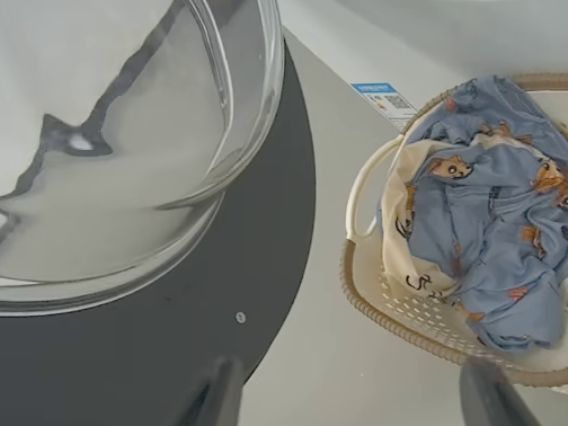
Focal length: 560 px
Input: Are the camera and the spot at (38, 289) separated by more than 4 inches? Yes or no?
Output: Yes.
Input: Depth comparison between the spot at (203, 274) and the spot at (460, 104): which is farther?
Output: The spot at (460, 104).
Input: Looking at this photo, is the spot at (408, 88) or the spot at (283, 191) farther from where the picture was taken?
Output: The spot at (408, 88).
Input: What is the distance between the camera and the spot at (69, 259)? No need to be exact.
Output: ~11 inches.
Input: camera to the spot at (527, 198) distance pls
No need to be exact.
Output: ~19 inches.
